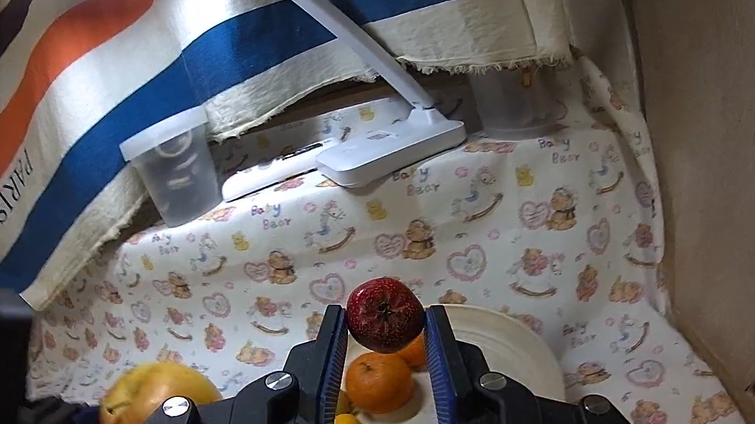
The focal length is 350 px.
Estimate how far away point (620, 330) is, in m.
0.264
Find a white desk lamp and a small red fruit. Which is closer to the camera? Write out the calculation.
White desk lamp: pixel (352, 164), depth ~ 27.1 cm
Small red fruit: pixel (384, 309), depth ~ 11.5 cm
Depths: 11.5 < 27.1
Closer to the camera: small red fruit
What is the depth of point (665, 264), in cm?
24.0
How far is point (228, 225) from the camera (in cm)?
30.5
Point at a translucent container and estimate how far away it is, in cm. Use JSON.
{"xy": [170, 154], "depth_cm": 28.8}
